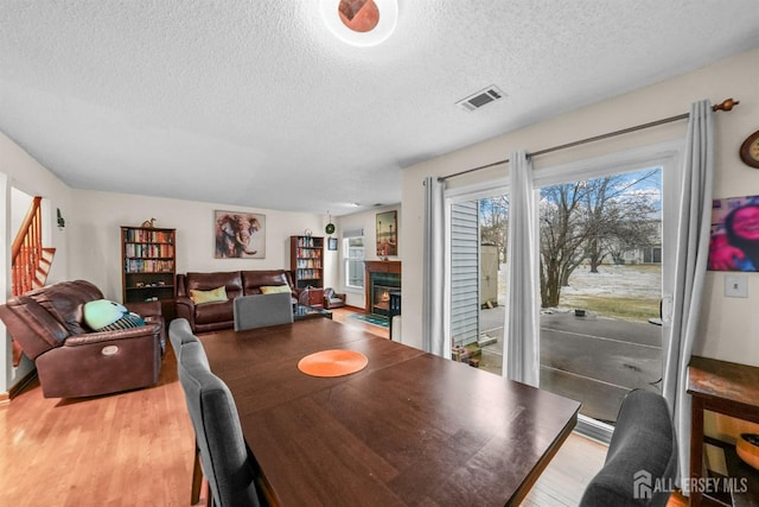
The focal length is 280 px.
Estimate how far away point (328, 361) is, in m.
1.437
